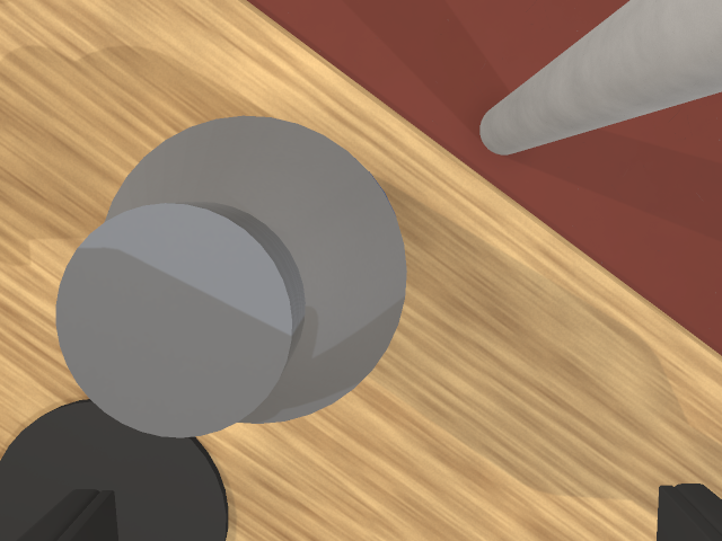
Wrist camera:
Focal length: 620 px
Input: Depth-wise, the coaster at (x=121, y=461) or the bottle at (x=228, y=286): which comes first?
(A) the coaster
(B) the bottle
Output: (B)
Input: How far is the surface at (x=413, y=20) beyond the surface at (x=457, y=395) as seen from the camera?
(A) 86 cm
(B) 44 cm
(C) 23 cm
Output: (A)
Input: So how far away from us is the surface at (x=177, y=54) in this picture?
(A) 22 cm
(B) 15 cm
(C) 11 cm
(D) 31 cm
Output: (A)
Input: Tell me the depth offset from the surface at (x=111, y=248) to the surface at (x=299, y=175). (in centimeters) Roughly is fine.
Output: 3 cm
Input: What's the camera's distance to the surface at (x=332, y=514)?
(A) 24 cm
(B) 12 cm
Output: (A)
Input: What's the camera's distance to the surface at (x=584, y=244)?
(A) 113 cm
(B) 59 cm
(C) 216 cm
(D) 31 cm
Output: (A)
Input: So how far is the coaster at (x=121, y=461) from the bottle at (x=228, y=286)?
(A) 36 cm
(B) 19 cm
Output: (B)
